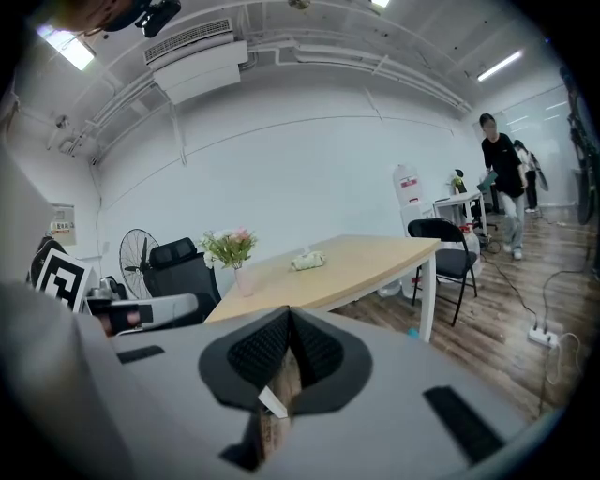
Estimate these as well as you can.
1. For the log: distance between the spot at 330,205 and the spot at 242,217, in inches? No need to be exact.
35
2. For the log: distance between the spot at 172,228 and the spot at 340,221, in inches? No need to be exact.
71
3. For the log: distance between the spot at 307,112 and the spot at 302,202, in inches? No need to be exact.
44
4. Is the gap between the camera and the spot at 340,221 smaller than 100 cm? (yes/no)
No
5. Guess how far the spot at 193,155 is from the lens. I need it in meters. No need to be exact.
1.21
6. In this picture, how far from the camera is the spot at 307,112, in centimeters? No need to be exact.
131
